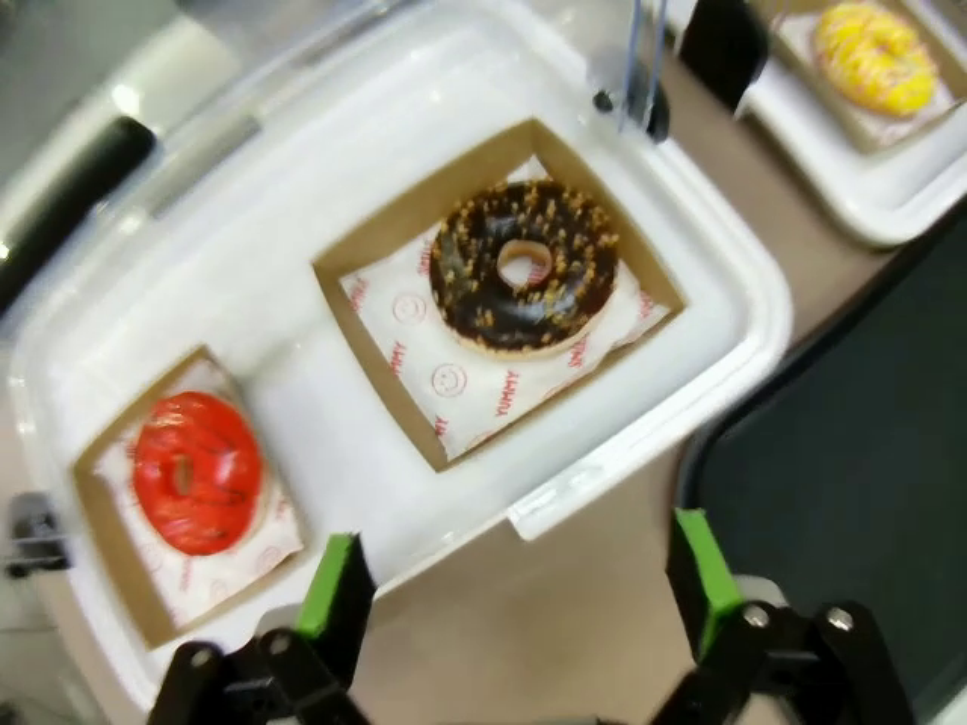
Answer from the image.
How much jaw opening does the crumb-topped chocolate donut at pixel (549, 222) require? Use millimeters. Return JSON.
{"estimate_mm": 90}
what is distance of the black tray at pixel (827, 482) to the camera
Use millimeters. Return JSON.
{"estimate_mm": 248}
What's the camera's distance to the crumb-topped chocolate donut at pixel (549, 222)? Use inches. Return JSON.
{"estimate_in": 10.0}
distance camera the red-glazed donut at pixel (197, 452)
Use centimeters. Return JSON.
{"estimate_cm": 26.3}
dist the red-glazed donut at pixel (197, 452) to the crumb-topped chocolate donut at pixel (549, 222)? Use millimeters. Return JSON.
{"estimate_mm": 217}
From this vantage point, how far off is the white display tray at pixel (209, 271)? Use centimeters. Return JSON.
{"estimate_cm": 32.0}
